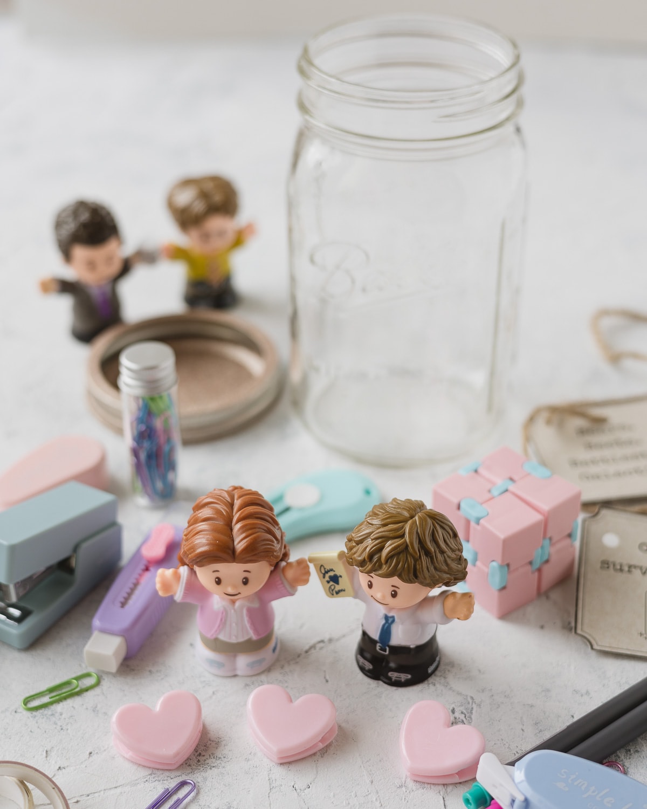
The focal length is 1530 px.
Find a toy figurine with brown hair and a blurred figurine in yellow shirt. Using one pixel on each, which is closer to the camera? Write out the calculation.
Toy figurine with brown hair: at (234, 578), depth ~ 50.5 cm
Blurred figurine in yellow shirt: at (207, 238), depth ~ 68.9 cm
Depths: 50.5 < 68.9
Closer to the camera: toy figurine with brown hair
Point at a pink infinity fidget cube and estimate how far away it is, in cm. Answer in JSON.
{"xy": [511, 527], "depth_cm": 53.6}
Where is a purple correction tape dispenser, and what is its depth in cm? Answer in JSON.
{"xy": [133, 602], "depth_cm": 54.4}
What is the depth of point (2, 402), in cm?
65.8
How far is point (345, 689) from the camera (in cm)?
53.1
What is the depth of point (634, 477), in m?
0.607
